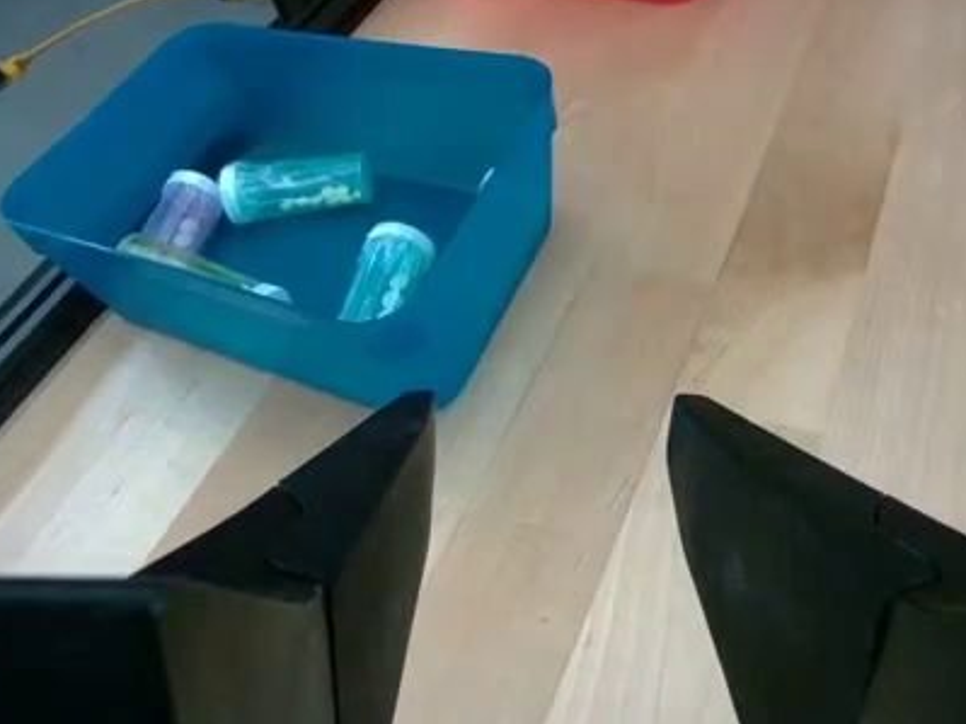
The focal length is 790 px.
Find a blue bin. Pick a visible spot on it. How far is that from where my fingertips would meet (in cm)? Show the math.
Where the fingertips would meet: pixel (556, 435), depth ≈ 11.0 cm
Blue bin: pixel (478, 110), depth ≈ 31.1 cm
Ahead = object depth - fingertip depth = 31.1 - 11.0 = 20.1 cm
Right of the fingertips ≈ -1.2 cm
Down from the fingertips ≈ -9.4 cm
Straight-line distance = √(ahead² + right² + down²) = √(20.1² + (-1.2)² + (-9.4)²) = 22.2 cm
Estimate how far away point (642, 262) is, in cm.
30.2
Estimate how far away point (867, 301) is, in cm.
27.0
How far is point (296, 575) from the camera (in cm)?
6.0
